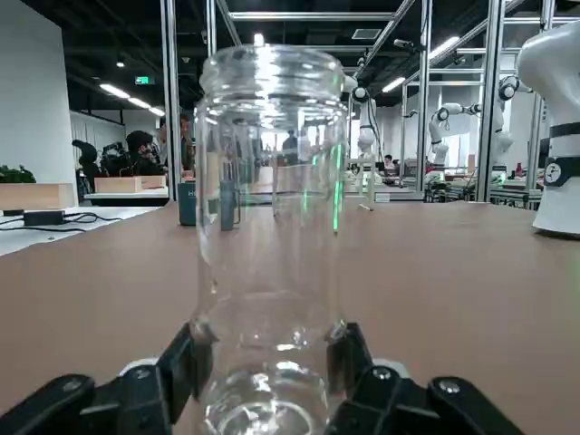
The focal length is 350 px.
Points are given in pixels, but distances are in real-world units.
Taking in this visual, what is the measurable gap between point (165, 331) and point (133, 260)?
26.3 centimetres

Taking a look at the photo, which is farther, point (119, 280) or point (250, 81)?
point (119, 280)

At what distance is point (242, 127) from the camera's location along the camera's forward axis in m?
0.100

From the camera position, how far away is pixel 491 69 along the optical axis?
1.366 m

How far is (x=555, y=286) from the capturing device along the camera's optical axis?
0.386 metres

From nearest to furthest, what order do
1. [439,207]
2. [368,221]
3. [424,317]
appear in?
[424,317]
[368,221]
[439,207]

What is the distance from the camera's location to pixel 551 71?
632 millimetres

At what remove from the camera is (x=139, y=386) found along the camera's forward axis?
3.85 inches

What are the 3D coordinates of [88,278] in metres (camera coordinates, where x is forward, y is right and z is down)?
(0.427, -0.248, 0.069)

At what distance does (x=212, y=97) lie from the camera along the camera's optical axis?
101 mm

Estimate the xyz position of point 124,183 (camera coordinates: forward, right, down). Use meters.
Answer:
(2.216, -1.057, -0.247)

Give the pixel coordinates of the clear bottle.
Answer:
(269, 246)

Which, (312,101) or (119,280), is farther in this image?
(119,280)

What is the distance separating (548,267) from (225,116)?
514 mm

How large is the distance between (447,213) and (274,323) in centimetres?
102.3

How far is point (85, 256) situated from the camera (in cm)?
53.1

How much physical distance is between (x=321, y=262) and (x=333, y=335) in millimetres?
27

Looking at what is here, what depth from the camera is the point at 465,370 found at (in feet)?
0.739
